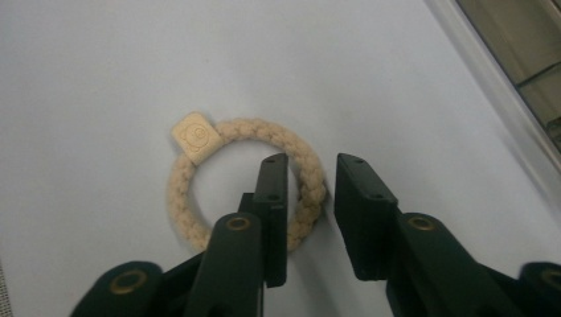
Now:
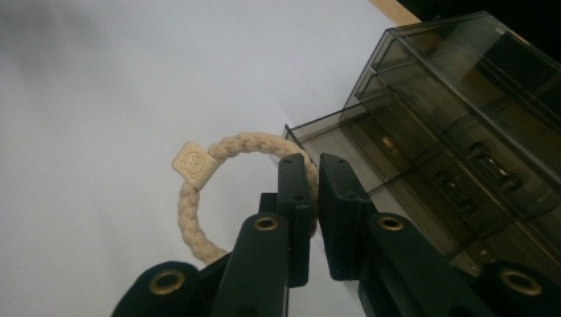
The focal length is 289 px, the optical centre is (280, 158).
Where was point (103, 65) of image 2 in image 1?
out of view
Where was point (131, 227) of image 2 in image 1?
[194, 81]
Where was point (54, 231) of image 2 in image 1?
[87, 80]
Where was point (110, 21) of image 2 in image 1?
out of view
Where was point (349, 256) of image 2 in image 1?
on the gripper
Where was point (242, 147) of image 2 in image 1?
moved
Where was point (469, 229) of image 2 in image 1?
out of view
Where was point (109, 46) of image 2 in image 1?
out of view
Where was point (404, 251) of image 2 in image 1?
on the gripper
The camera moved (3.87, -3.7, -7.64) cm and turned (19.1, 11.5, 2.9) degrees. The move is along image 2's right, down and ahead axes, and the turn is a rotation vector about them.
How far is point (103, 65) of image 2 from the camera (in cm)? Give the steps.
Match in image 1: out of view, so can't triangulate
Depth by eye ~ 27.0 cm
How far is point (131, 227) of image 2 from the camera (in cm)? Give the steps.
Match in image 1: (194, 81)
Lens distortion: small
With the camera's turn undone = (194, 81) rotated by (-19.1, -11.5, -2.9) degrees = (128, 183)
Shift in y = 183 - 227 = -44 px
Pixels from centre = 183 - 158 = 25 px
Depth = (focal length * move down - pixels from centre * move ahead) / shift = (289 * (-3.7) - 25 * (-7.64)) / (-44) = (-1069.3 - (-191)) / (-44) = -878.3 / (-44) = 20.0 cm
